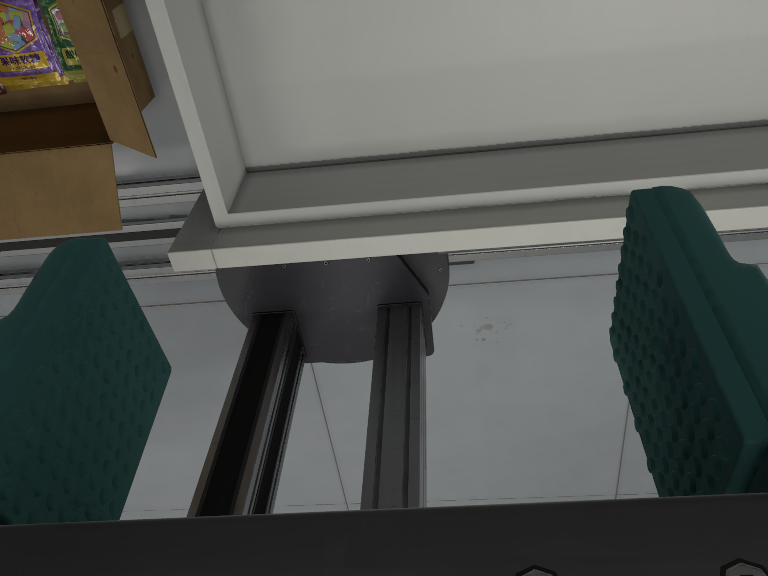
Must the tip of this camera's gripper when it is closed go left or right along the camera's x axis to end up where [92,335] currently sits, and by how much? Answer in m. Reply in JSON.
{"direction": "left", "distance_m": 0.049}

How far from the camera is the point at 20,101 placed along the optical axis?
1.295 m

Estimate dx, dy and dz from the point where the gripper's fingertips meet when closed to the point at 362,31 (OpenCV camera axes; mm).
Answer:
(-13, -189, 354)

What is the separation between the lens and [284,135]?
1.762 feet

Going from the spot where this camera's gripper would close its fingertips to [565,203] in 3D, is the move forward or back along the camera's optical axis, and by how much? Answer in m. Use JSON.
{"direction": "forward", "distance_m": 0.348}

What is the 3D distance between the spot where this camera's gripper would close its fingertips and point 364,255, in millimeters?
354

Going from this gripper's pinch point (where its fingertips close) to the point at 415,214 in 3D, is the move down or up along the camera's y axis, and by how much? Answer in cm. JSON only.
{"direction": "up", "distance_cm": 5.5}

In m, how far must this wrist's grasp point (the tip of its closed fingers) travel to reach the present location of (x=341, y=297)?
1.101

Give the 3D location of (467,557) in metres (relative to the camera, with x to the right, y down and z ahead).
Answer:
(0.008, 0.025, 0.062)

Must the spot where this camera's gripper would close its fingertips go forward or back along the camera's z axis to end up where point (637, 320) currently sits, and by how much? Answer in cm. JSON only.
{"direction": "back", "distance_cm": 1.7}

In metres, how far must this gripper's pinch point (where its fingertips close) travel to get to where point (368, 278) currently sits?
1.070

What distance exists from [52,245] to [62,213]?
15.54 inches

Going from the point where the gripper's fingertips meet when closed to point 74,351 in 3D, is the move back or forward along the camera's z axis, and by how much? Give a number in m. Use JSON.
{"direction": "back", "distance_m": 0.022}

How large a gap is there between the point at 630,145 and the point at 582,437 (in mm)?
1430

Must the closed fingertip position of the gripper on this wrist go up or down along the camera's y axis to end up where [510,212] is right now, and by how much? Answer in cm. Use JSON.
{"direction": "up", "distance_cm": 5.5}

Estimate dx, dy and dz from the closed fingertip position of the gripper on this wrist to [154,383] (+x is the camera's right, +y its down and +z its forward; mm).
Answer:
(-46, 20, 8)

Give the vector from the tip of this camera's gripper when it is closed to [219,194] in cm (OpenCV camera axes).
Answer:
(-12.0, -7.0, 36.2)

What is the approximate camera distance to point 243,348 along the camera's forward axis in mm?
1183

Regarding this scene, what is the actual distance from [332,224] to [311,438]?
144.9 centimetres

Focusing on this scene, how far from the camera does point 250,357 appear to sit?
1160 millimetres
